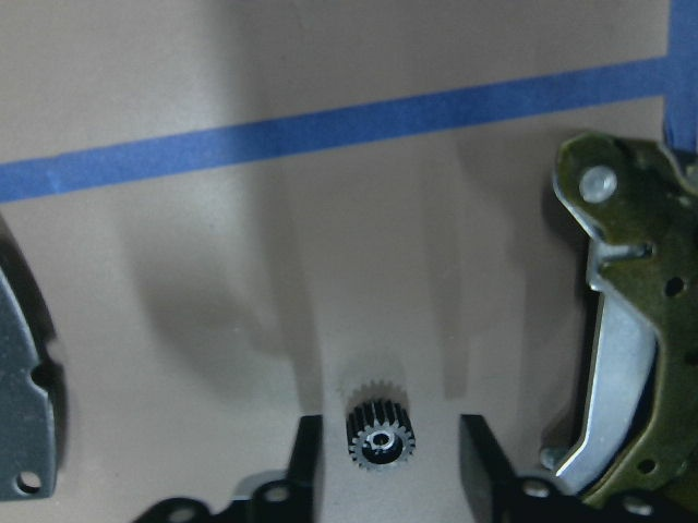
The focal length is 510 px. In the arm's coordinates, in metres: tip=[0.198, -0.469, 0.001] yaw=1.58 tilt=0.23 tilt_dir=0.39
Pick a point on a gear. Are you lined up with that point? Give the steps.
Gear: pixel (378, 427)
Going straight down, the gripper lands at: (390, 440)
Error right in the picture ≈ -0.004 m
Error up in the picture ≈ 0.006 m
Picture right, in the arm's axes = (cos(yaw), sin(yaw)) = (cos(1.58), sin(1.58)) = (-0.009, 1.000)
Picture up, in the arm's axes = (-sin(yaw), cos(yaw)) = (-1.000, -0.009)
Move = error right × picture right + error up × picture up = -0.004 × (-0.009, 1.000) + 0.006 × (-1.000, -0.009) = (-0.006, -0.004) m
New position = tip + move = (0.198, -0.469) + (-0.006, -0.004) = (0.192, -0.473) m
Distance to move = √((-0.006)² + (-0.004)²) = 0.007 m
Lined up (within 0.02 m)? 0.007 < 0.02, so yes
